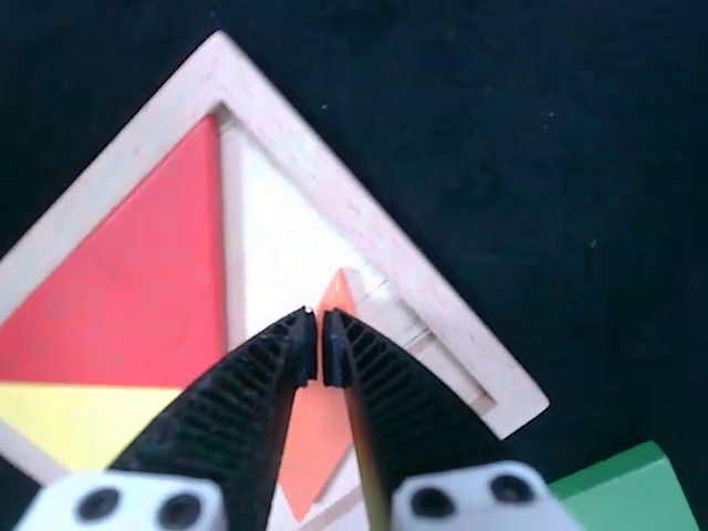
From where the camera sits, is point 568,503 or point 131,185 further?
point 568,503

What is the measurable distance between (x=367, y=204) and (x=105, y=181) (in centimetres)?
6.0

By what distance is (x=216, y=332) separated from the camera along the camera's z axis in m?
0.13

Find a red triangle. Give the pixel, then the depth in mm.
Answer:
(145, 278), 122 mm

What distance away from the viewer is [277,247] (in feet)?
0.41

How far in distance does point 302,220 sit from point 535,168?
58 mm

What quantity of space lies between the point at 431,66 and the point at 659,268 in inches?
3.13

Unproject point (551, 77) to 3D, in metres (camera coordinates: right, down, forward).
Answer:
(0.047, -0.041, 0.115)

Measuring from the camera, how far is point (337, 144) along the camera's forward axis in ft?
0.39

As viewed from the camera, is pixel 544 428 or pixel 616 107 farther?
pixel 544 428

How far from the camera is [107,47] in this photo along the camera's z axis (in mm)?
110

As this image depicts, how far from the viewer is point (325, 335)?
12.2cm

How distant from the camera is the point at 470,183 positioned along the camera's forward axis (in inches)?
4.83

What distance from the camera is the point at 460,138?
0.12 m

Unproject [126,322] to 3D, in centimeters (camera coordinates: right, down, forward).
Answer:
(-5.5, 1.6, 12.6)

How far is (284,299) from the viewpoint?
5.16 inches

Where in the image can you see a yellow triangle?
(66, 425)

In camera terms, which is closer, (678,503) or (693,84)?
(693,84)

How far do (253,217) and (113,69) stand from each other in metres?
0.04

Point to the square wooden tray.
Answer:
(365, 211)
